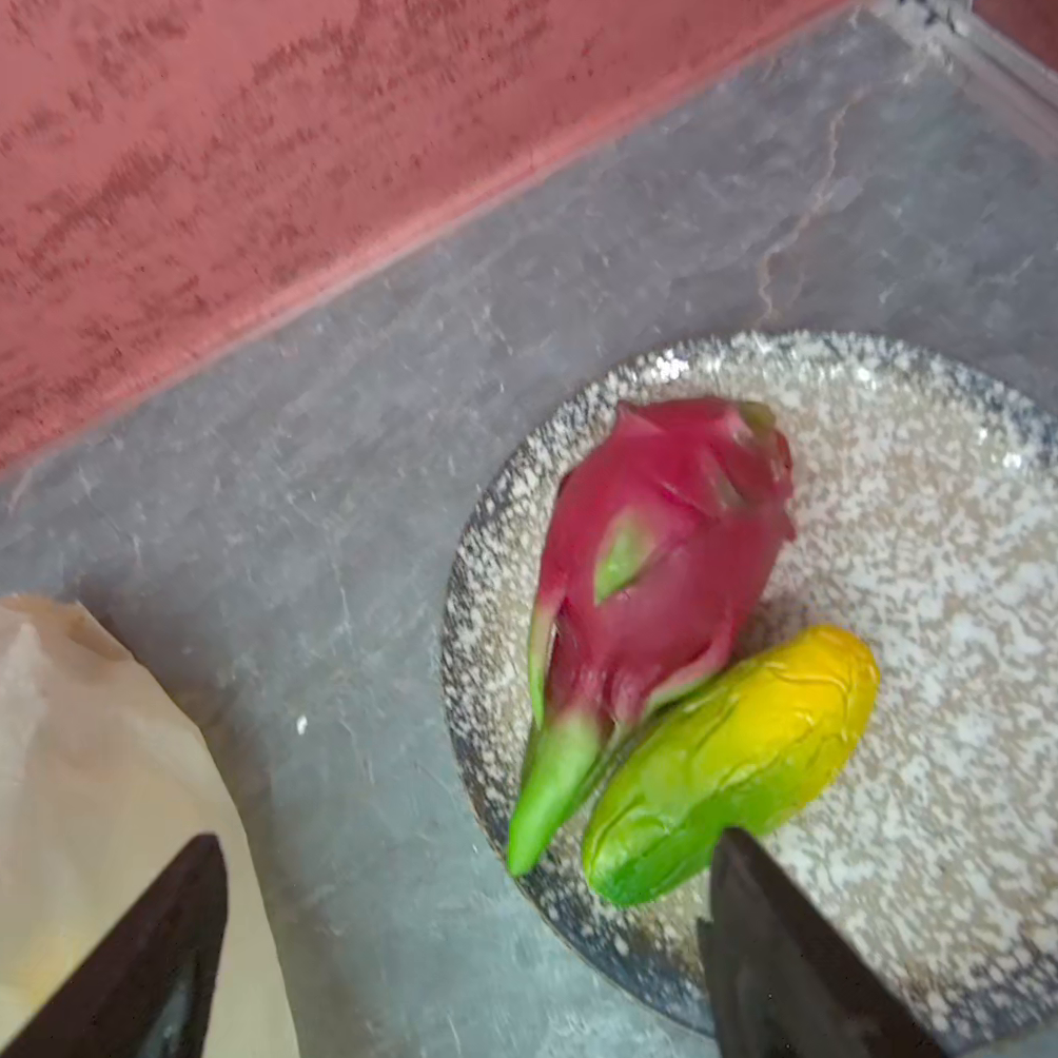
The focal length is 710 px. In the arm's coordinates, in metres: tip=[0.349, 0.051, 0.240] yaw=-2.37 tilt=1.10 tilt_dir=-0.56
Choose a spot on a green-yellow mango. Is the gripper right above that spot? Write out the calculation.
Green-yellow mango: pixel (726, 768)
Spot straight below the gripper: (705, 948)
Error right in the picture ≈ 0.023 m
Error up in the picture ≈ 0.047 m
Picture right, in the arm's axes = (cos(yaw), sin(yaw)) = (cos(-2.37), sin(-2.37)) = (-0.717, -0.697)
Picture up, in the arm's axes = (-sin(yaw), cos(yaw)) = (0.697, -0.717)
Move = error right × picture right + error up × picture up = 0.023 × (-0.717, -0.697) + 0.047 × (0.697, -0.717) = (0.016, -0.050) m
Goal = tip + move = (0.349, 0.051) + (0.016, -0.050) = (0.365, 0.001) m
Length of the move = √(0.016² + (-0.050)²) = 0.052 m
Lined up (within 0.02 m)? 0.052 ≥ 0.02, so no
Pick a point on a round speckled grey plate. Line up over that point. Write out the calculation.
Round speckled grey plate: pixel (988, 625)
Spot straight below the gripper: (705, 948)
Error right in the picture ≈ 0.122 m
Error up in the picture ≈ 0.097 m
Picture right, in the arm's axes = (cos(yaw), sin(yaw)) = (cos(-2.37), sin(-2.37)) = (-0.717, -0.697)
Picture up, in the arm's axes = (-sin(yaw), cos(yaw)) = (0.697, -0.717)
Move = error right × picture right + error up × picture up = 0.122 × (-0.717, -0.697) + 0.097 × (0.697, -0.717) = (-0.020, -0.155) m
Goal = tip + move = (0.349, 0.051) + (-0.020, -0.155) = (0.329, -0.104) m
Length of the move = √((-0.020)² + (-0.155)²) = 0.156 m
Lined up before the move (within 0.02 m)? 0.156 ≥ 0.02, so no
